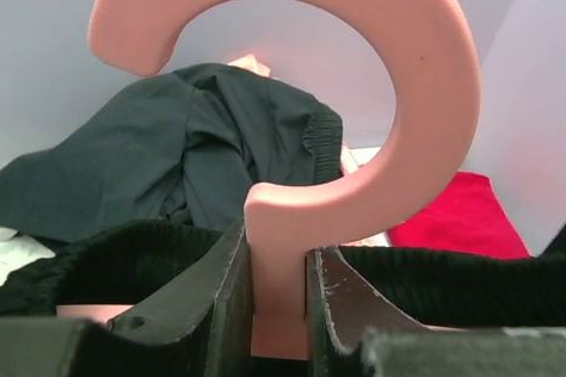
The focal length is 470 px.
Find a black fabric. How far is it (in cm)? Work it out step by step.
Location: (176, 150)
Opposite edges: (11, 162), (340, 138)
Span in pixels = √((340 − 11)² + (162 − 138)²) = 330 px
Real span ≈ 39.4 cm
Depth = focal length × real span / span in pixels = 470 × 39.4 / 330 = 56.1 cm
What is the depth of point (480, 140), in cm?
85.6
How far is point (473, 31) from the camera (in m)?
0.784
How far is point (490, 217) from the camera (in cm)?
72.9
